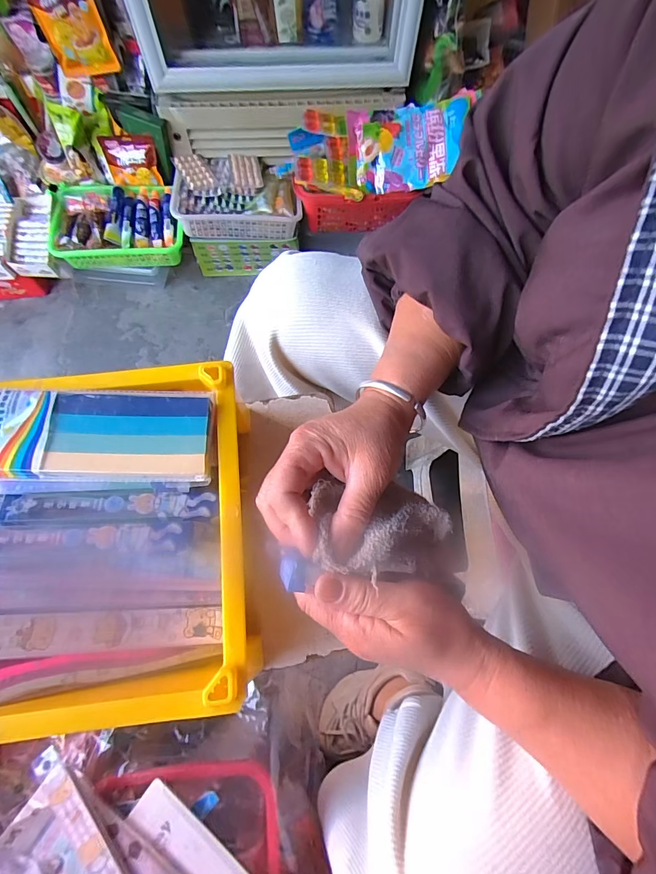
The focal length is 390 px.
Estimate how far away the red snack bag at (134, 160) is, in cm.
86.8
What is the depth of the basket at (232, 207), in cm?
87.9
